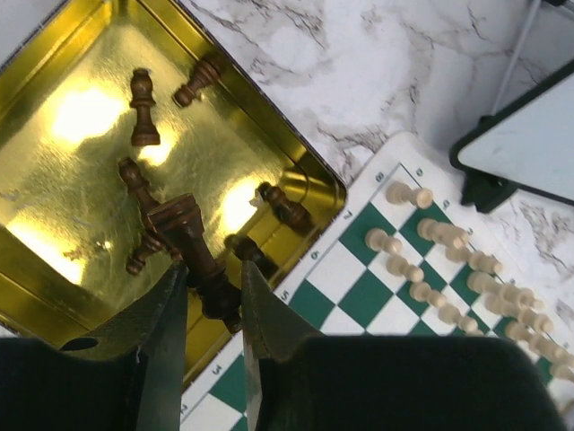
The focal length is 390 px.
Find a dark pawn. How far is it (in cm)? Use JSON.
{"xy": [144, 136], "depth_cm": 21.9}
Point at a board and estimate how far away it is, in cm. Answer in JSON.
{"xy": [340, 289], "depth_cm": 29.4}
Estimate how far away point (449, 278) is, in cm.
32.2
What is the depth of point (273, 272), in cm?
22.5
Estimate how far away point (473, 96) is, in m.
0.295
